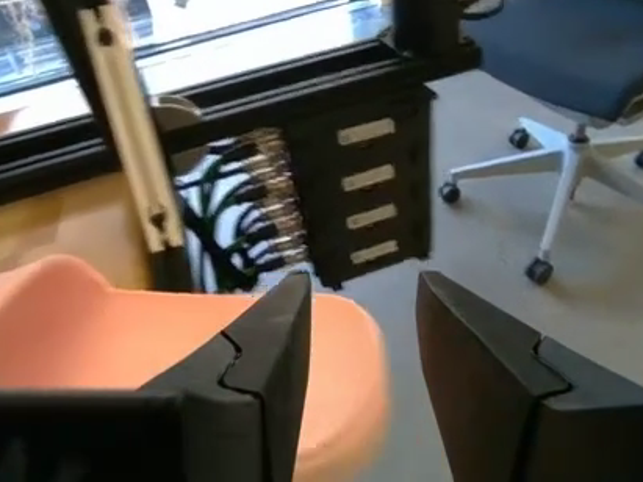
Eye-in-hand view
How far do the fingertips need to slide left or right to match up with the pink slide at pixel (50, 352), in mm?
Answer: 114 millimetres to the left, roughly.
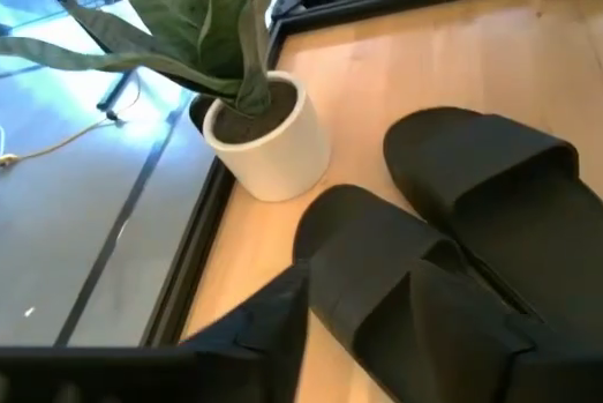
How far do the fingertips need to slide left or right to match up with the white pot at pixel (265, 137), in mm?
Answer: 61 millimetres to the left, roughly.
